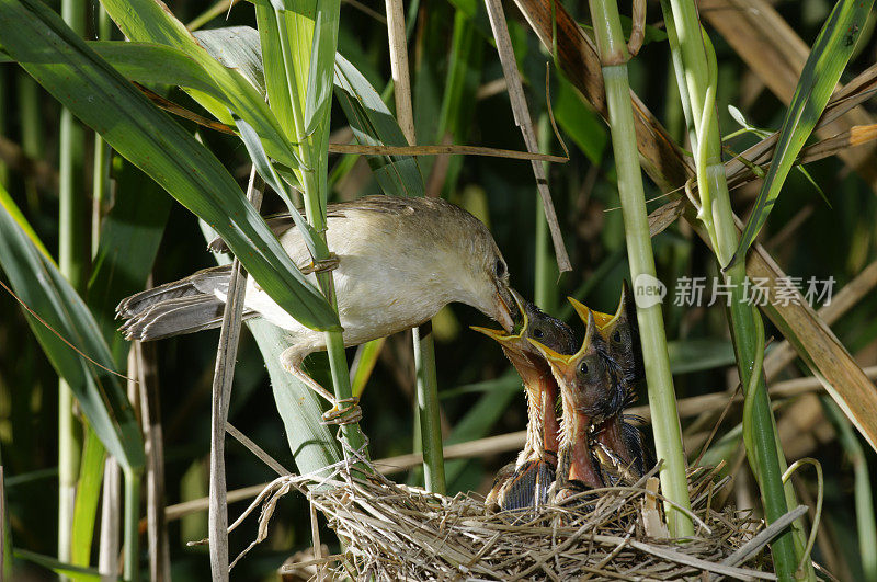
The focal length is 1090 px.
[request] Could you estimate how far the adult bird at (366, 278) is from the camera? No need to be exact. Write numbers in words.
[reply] twelve inches
